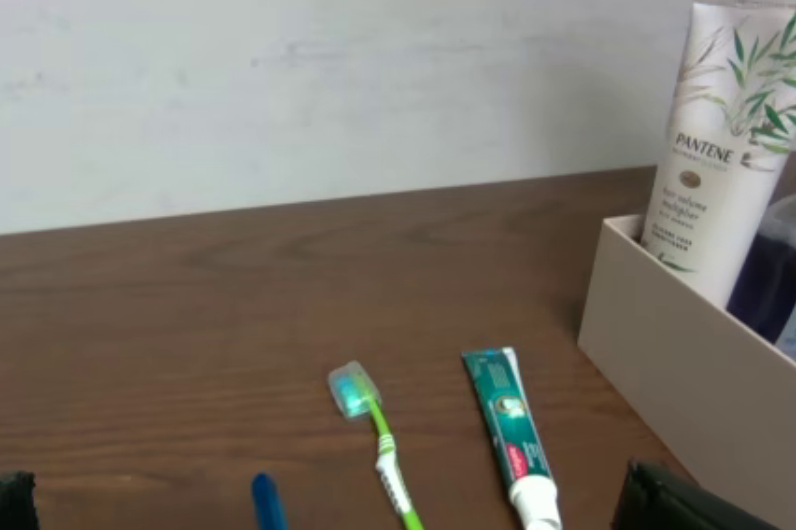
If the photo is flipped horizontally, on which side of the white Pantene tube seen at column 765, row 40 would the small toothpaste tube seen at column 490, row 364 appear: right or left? right
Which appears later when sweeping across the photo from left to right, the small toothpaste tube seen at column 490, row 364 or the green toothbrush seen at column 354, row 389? the small toothpaste tube
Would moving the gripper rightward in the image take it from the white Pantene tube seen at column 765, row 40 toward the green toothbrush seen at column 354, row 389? no
